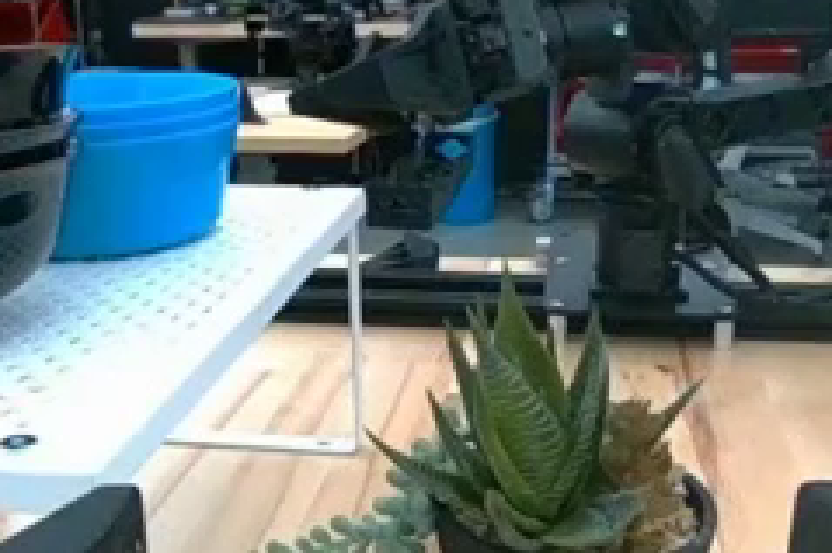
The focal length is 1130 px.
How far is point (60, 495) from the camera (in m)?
0.264
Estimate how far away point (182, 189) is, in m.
0.456
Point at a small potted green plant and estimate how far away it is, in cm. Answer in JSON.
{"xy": [551, 495], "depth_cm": 37.3}
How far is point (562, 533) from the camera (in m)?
0.372
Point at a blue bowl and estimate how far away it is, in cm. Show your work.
Location: (147, 182)
Endpoints: (136, 137), (156, 247)
Size in the image = √((156 − 136)² + (247 − 137)²) = 112 px
Physical size ≈ 4.5 cm
Distance from the camera = focal length × physical size ÷ size in the image = 1130 × 4.5 ÷ 112 = 45.4 cm
